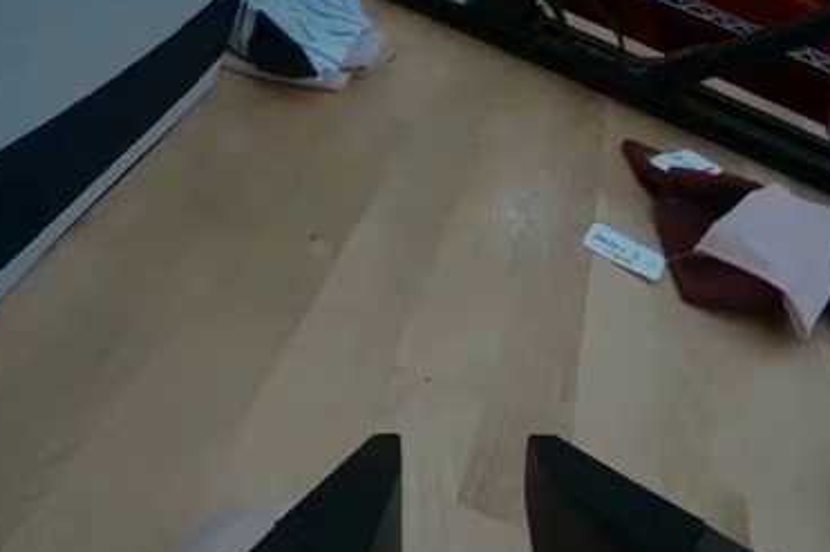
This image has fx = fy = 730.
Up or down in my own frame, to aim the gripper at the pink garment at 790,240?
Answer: down
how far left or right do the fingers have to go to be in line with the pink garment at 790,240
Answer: 8.9 inches right
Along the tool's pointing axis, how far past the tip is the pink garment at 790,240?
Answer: 13.3 inches
